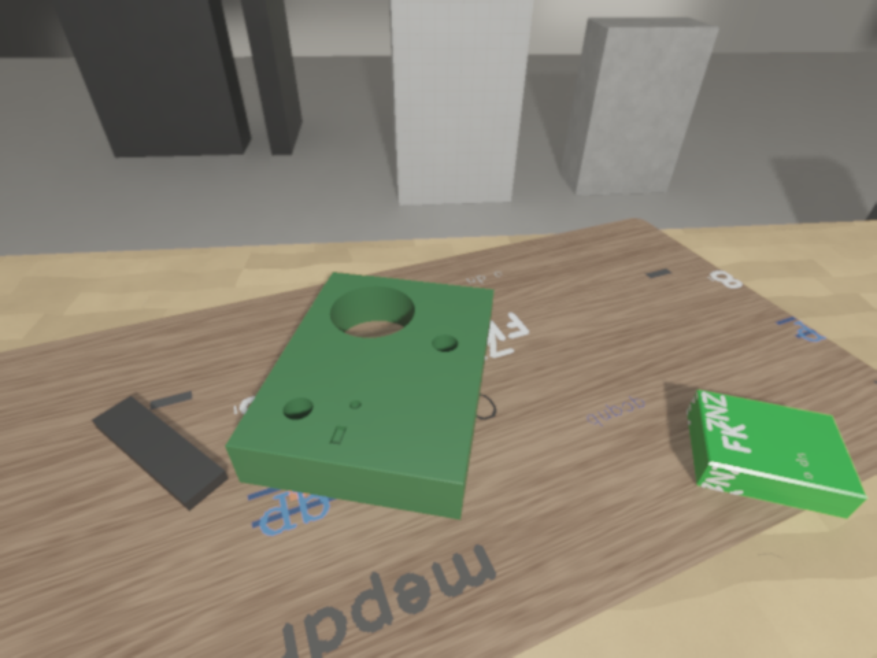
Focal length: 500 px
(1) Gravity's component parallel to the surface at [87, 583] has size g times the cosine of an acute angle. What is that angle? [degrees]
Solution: 90 degrees
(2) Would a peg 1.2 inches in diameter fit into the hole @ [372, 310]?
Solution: yes
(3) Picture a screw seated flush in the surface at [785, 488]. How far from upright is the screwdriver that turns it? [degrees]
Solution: 89 degrees
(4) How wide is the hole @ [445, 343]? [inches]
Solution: 0.6 inches
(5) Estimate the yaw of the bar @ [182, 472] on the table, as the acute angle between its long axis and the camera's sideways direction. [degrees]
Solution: 35 degrees
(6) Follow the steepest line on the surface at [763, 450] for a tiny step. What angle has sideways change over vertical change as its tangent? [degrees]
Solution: 90 degrees
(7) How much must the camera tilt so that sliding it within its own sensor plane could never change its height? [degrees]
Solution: 50 degrees
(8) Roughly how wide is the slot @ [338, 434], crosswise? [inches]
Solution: 0.2 inches
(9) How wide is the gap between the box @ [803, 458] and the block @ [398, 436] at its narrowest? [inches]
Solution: 4.5 inches
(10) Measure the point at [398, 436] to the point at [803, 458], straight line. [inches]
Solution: 7.8 inches
